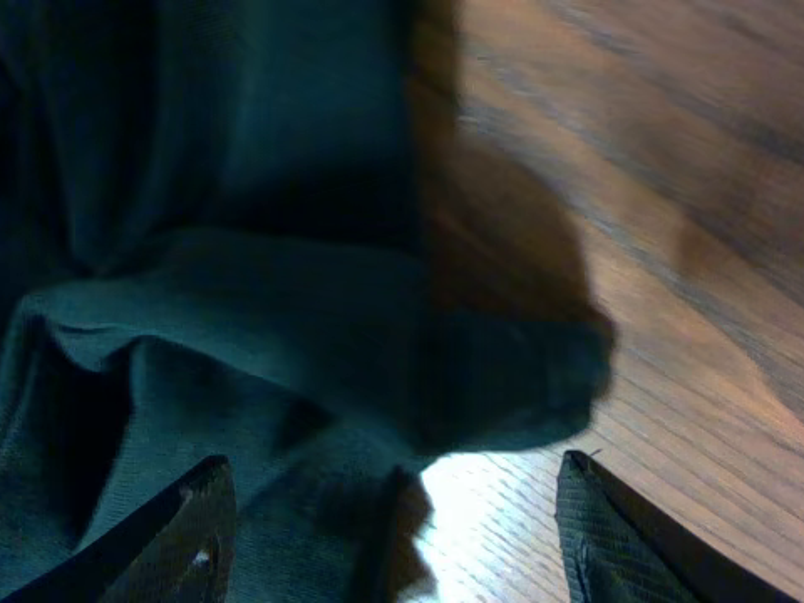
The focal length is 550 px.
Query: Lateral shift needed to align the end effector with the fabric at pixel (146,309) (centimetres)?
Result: 5.0 centimetres left.
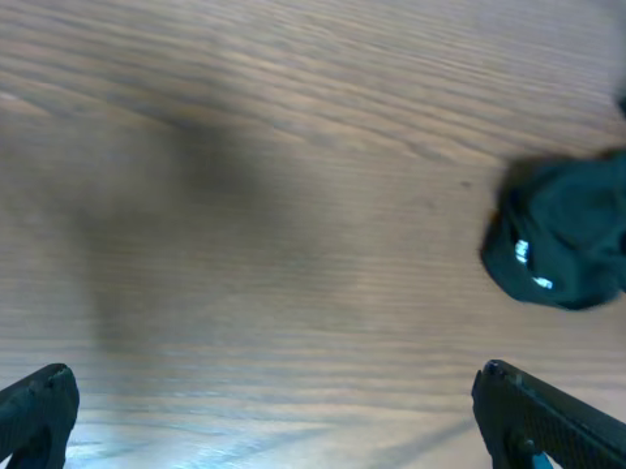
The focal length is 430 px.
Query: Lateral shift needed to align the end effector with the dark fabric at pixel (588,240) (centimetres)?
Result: 22.9 centimetres right.
